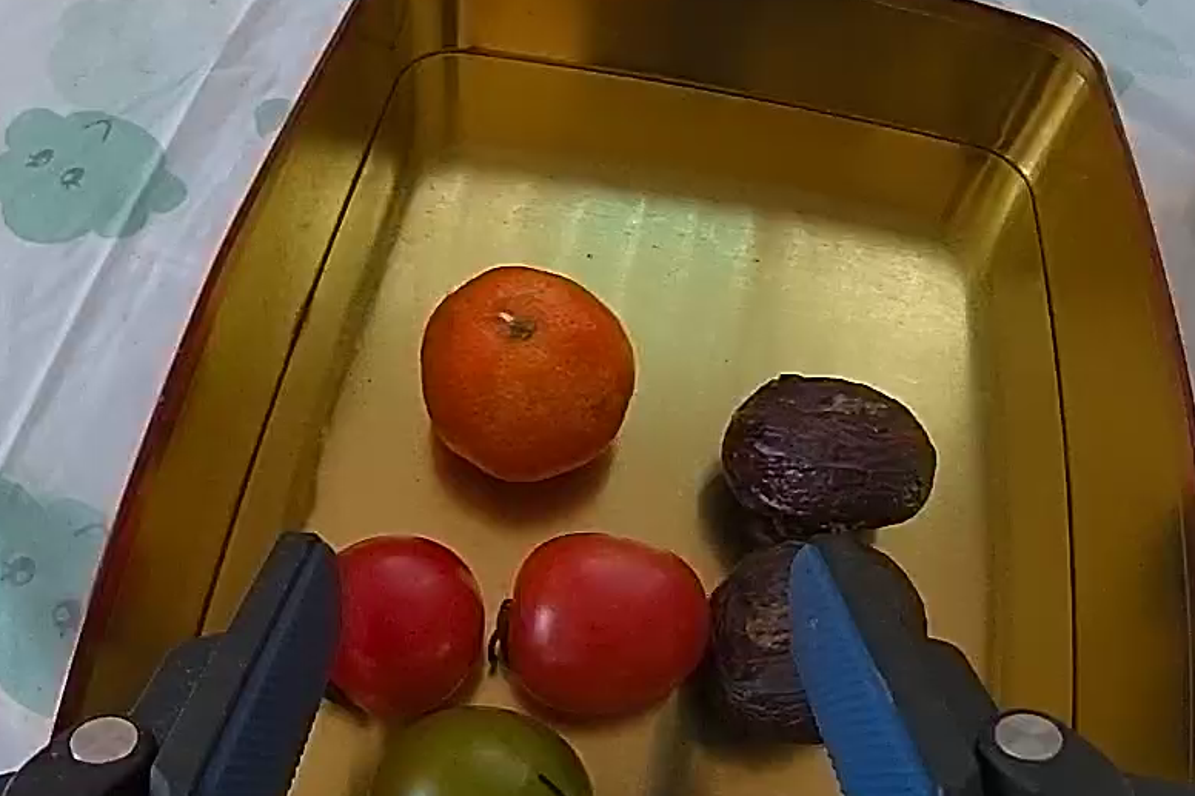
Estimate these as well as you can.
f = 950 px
Grasp planning: width of the round red tomato at pixel [604, 624] in inches? Just the number. Answer: 1.4
How far from the camera would you say the gold rectangular metal tin at pixel [1111, 248] is in inches? Just the number. Answer: 7.3
Length of the straight line joining the round red tomato at pixel [604, 624] and the gold rectangular metal tin at pixel [1111, 248] in inches? Just the number. Answer: 5.4
